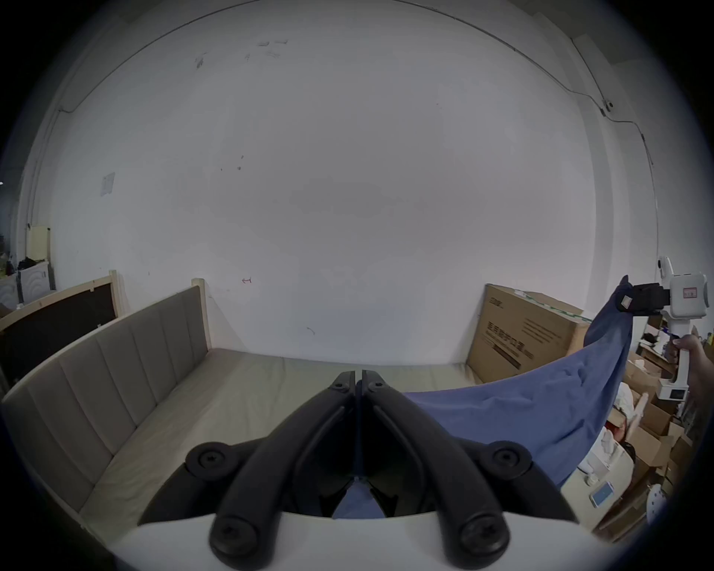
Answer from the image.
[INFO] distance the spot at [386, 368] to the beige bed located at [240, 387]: 72 centimeters
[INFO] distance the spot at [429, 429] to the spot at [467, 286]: 114 centimeters
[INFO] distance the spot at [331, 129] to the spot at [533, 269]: 143 centimeters
